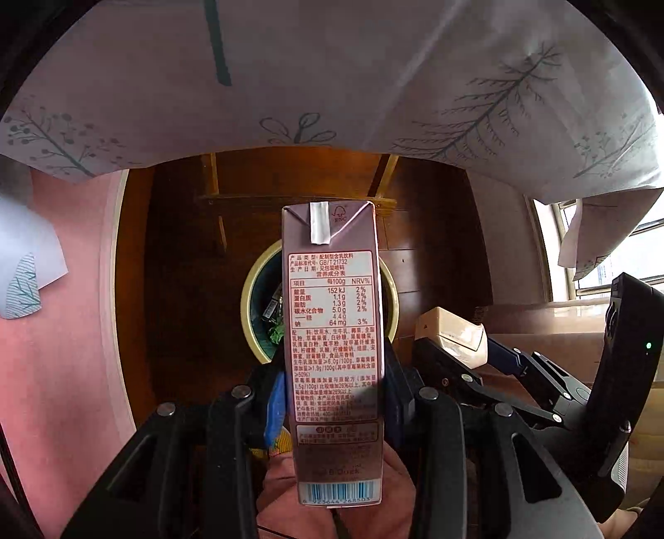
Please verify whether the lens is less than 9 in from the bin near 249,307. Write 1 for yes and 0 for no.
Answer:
0
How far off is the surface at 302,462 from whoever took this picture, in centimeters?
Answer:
approx. 8.1 cm
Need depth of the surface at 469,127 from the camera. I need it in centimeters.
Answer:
approx. 9.4 cm
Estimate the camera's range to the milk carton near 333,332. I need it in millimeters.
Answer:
approx. 92 mm
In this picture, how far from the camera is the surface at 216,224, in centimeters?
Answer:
approx. 49.7 cm
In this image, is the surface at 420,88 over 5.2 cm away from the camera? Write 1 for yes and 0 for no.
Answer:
1
